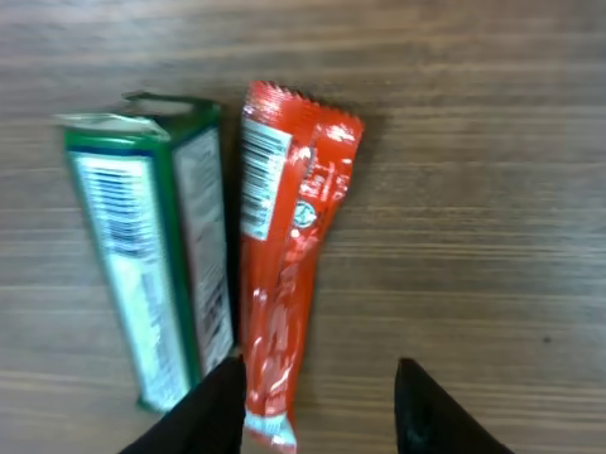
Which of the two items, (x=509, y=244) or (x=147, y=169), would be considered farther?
(x=509, y=244)

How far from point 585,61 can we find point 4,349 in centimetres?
24.7

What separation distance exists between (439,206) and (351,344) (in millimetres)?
68

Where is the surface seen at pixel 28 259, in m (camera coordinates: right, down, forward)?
(-0.104, 0.012, 0.159)

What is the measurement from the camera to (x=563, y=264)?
13.1 cm

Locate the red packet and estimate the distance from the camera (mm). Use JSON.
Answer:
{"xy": [287, 252], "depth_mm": 125}

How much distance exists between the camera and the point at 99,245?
107mm

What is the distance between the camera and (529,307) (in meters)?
0.14

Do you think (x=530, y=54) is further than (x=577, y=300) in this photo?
No

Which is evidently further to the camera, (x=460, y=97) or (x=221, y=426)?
(x=460, y=97)

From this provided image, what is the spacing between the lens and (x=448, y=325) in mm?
150

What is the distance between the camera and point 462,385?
6.55 inches

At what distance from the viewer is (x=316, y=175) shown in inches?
4.44

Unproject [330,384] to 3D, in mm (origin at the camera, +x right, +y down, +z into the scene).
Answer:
(12, 68, 176)

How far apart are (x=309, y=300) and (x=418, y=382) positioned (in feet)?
0.23

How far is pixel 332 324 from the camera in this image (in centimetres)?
15.7

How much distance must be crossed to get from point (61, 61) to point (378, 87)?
90 millimetres

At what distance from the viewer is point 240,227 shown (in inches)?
5.05
